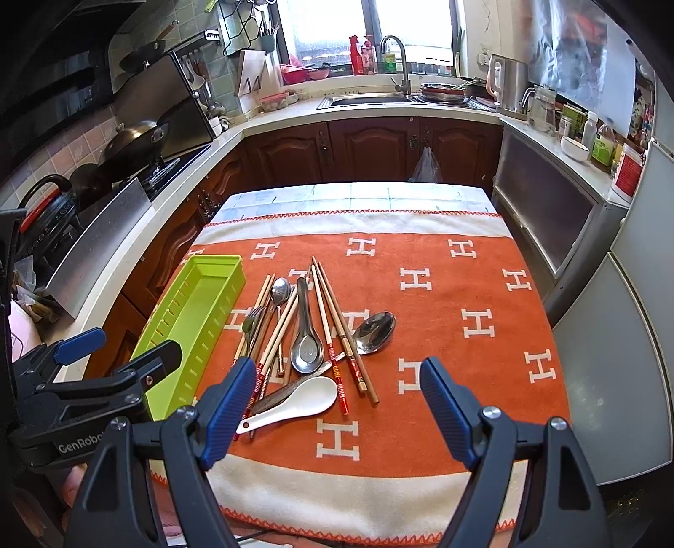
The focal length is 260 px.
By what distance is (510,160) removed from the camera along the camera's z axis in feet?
2.488

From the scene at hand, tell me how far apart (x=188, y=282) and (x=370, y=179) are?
0.882 meters

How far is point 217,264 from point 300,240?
0.509ft

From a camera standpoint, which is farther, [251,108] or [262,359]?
[251,108]

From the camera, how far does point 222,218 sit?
22.19 inches

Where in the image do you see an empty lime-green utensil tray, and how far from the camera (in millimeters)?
(189, 320), 370 millimeters

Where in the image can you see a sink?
[367,99]

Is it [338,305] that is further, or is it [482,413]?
[338,305]

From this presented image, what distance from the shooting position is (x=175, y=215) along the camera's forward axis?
54.9cm

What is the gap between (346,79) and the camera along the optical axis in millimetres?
1074

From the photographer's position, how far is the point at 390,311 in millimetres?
339

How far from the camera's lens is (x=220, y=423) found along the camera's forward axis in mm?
74

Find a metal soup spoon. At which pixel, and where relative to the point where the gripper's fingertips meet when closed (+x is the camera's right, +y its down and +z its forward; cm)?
(306, 345), offset (-4.0, 3.3, 19.2)

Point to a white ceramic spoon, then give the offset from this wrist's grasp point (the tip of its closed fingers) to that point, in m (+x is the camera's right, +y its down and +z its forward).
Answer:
(301, 402), offset (-0.041, 0.088, 0.137)

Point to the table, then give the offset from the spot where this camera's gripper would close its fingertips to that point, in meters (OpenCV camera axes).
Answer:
(358,194), offset (0.044, -0.252, 0.419)

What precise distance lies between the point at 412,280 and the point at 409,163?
80.8cm

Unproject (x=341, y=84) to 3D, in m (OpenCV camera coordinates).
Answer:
(0.019, -1.148, 1.101)

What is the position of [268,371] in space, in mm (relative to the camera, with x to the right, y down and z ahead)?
(-86, 100, 302)

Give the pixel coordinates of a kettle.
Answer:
(509,90)

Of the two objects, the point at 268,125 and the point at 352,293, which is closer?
the point at 352,293

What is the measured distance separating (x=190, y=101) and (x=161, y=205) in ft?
0.997

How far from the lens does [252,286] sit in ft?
1.315

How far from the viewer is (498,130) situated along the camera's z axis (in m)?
0.762
